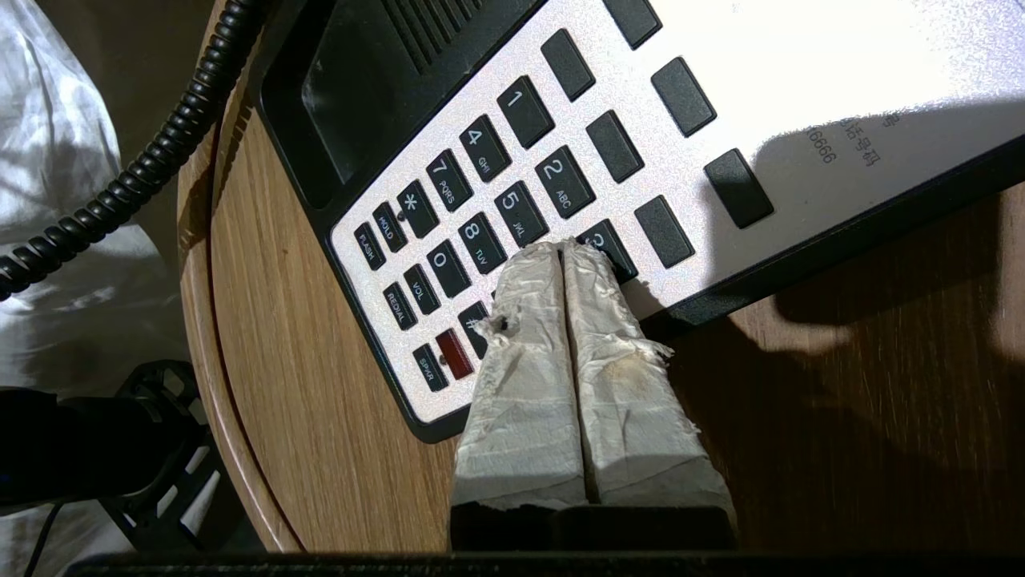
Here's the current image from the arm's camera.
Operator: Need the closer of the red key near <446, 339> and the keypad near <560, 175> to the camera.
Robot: The keypad
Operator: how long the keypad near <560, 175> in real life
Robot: 0.6 in
